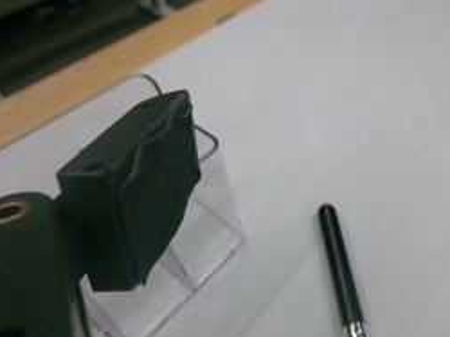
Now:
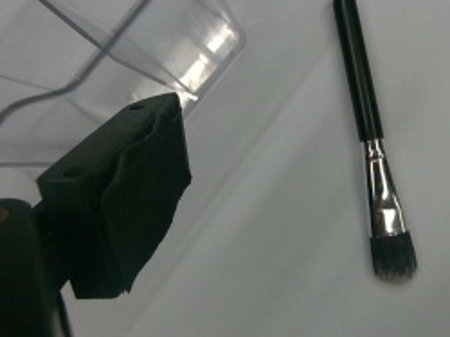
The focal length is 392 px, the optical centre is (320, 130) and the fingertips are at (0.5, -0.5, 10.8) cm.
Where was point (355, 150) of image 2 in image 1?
out of view
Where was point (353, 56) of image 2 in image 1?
[335, 249]
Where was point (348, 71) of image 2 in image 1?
[330, 262]
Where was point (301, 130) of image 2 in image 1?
[287, 321]
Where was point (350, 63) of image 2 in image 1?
[332, 256]
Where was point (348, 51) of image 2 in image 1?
[330, 246]
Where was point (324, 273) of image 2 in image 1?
out of view
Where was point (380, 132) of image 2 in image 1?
[360, 314]
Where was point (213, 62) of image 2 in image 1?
[216, 259]
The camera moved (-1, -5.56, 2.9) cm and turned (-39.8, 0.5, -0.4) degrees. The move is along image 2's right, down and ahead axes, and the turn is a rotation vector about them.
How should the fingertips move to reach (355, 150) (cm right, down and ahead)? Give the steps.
In image 1: out of view, so can't triangulate
Depth ≈ 19.6 cm
Right of the camera = (x - centre x) * depth / focal length = (355 - 320) * 19.6 / 392 = 1.8 cm
Down from the camera = (y - centre y) * depth / focal length = (150 - 130) * 19.6 / 392 = 1.0 cm
Offset = (right, down, depth) - fingertips = (1.8, 1.0, 19.6) - (0.5, -0.5, 10.8) = (1.3, 1.5, 8.8) cm
Between the fingers? no
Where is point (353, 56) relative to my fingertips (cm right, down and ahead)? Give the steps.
In image 1: (335, 249)
Lens distortion: small
Corrected for the turn = (335, 249) rotated by (39.8, -0.5, 0.4) degrees = (332, -36)
Disparity in y = -36 - 56 = -92 px
Pixels from centre = -36 - 130 = -166 px
Depth = (focal length * move down - pixels from centre * move ahead) / disparity = (392 * (-5.56) - (-166) * 2.9) / (-92) = (-2179.52 - (-481.4)) / (-92) = -1698.12 / (-92) = 18.5 cm
Right of the camera = (x - centre x) * depth / focal length = (353 - 320) * 18.5 / 392 = 1.6 cm
Down from the camera = (y - centre y) * depth / focal length = (56 - 130) * 18.5 / 392 = -3.5 cm
Offset = (right, down, depth) - fingertips = (1.6, -3.5, 18.5) - (0.5, -0.5, 10.8) = (1.1, -3.0, 7.7) cm
Between the fingers? no
